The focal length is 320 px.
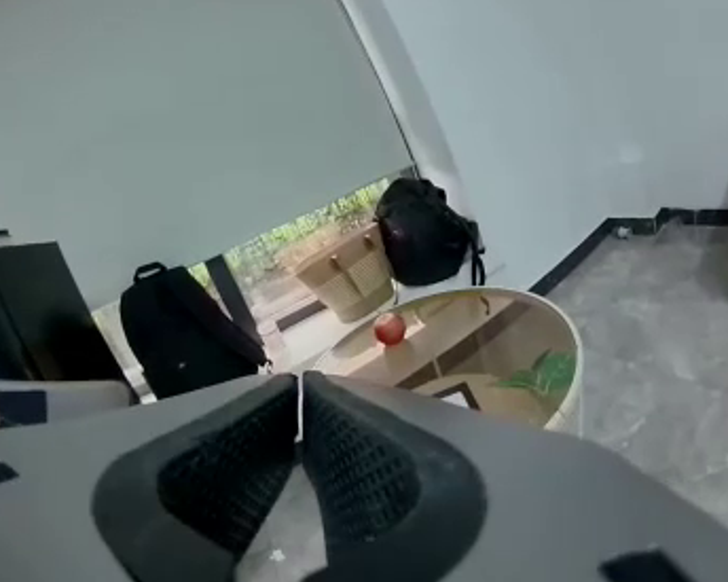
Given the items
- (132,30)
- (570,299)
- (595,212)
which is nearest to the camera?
(132,30)

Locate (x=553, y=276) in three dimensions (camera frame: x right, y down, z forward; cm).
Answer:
(90.6, -4.1, 148.9)

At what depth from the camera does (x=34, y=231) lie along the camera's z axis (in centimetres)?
76.5

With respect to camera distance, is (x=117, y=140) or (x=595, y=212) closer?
(x=117, y=140)

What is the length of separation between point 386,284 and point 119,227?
3.233 ft

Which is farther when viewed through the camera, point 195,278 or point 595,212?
point 595,212

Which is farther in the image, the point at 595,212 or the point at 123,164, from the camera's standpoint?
the point at 595,212

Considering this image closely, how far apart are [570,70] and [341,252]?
5.059ft

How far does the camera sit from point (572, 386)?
1.678 feet

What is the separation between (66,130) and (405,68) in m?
1.293

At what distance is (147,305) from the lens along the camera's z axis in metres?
0.870

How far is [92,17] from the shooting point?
2.084ft

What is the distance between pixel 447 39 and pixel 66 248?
1.658 metres

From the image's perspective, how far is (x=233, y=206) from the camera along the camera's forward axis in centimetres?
104.4

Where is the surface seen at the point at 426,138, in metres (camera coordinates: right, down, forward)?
(0.263, -0.585, 1.174)

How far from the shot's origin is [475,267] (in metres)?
1.205

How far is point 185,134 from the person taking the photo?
0.912 m

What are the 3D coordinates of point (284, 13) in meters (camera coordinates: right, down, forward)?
(-0.275, -1.083, 0.935)

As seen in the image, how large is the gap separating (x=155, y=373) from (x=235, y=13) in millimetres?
1333

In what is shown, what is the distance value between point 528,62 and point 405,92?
667 millimetres

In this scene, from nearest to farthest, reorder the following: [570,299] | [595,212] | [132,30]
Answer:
[132,30], [570,299], [595,212]

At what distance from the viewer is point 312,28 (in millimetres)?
995

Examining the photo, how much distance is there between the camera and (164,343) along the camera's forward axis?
2.852ft
